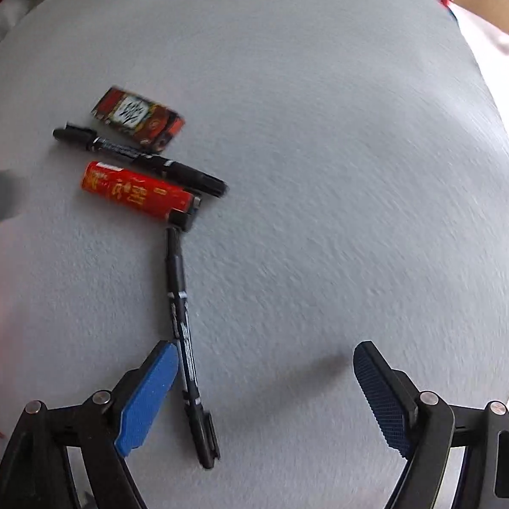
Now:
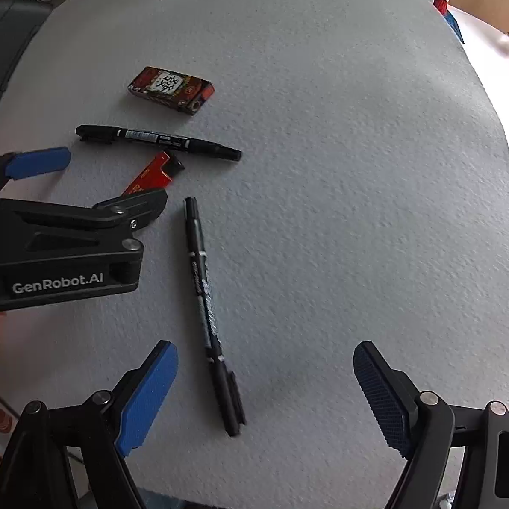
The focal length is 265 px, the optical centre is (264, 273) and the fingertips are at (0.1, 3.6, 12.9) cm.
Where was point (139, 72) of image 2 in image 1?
[103, 93]
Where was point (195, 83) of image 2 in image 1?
[160, 114]
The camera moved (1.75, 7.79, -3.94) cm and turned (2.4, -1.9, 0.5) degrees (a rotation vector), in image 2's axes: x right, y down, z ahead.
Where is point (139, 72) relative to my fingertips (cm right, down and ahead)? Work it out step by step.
Same point in image 1: (103, 93)
Lens distortion: too large to triangulate
Estimated depth ~ 17.8 cm
Right of the camera ~ -12.1 cm
Down from the camera ~ -19.3 cm
From the fingertips = (right, down, depth) - fingertips = (-12.1, -19.3, 17.8) - (0.1, 3.6, 12.9) = (-12.2, -22.9, 4.9) cm
Between the fingers? no
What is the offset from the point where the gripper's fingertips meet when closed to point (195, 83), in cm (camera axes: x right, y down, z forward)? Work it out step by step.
Same point in image 1: (160, 114)
Lens distortion: too large to triangulate
Estimated depth ~ 16.0 cm
Right of the camera ~ -5.4 cm
Down from the camera ~ -14.6 cm
From the fingertips = (right, down, depth) - fingertips = (-5.4, -14.6, 16.0) - (0.1, 3.6, 12.9) = (-5.5, -18.2, 3.1) cm
Between the fingers? no
